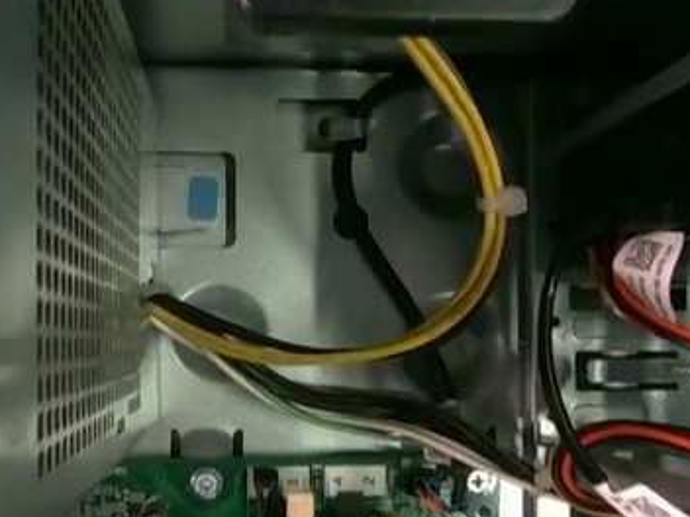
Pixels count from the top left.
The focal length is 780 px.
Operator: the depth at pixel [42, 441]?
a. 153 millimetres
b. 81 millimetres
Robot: b
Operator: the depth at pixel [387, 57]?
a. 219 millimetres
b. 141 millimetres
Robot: a
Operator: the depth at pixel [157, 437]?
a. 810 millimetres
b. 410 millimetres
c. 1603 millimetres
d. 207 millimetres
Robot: d
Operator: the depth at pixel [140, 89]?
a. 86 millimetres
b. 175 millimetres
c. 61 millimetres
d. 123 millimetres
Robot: b
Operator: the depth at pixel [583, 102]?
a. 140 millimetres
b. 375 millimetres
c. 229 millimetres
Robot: c
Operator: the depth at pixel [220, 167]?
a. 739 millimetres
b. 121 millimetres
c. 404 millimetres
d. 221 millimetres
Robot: d
